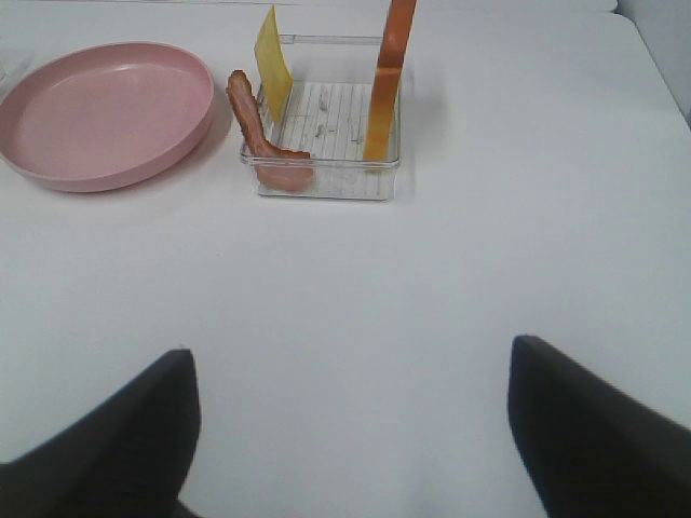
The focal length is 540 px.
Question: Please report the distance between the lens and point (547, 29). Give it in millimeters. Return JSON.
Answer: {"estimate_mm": 644}

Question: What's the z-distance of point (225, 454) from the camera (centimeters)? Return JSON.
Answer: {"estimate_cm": 33.8}

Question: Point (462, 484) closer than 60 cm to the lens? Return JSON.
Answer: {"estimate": true}

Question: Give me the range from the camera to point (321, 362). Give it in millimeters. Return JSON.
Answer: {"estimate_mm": 377}

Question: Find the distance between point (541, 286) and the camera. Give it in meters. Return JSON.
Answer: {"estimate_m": 0.414}

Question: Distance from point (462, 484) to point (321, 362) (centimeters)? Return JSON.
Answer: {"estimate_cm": 11.8}

